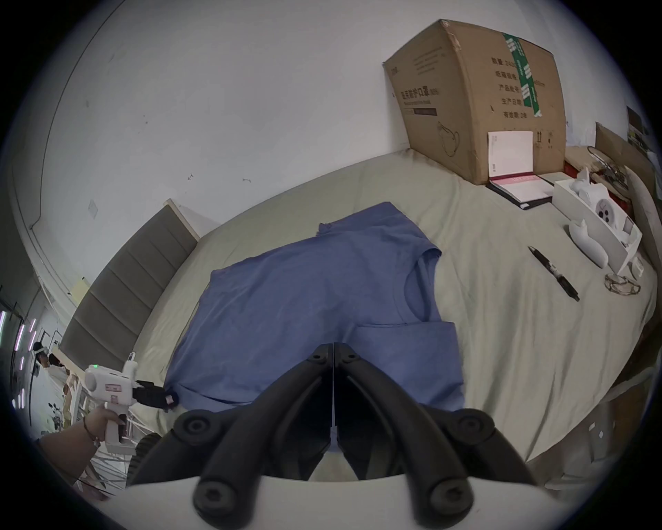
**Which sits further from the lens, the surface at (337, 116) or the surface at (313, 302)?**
The surface at (337, 116)

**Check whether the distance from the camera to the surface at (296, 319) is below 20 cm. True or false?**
False

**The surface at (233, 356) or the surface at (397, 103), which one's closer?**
The surface at (233, 356)

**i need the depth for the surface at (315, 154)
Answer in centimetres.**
93.0 cm

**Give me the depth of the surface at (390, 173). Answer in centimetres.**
67.8 cm

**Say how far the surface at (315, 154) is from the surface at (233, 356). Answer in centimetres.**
98.3 cm

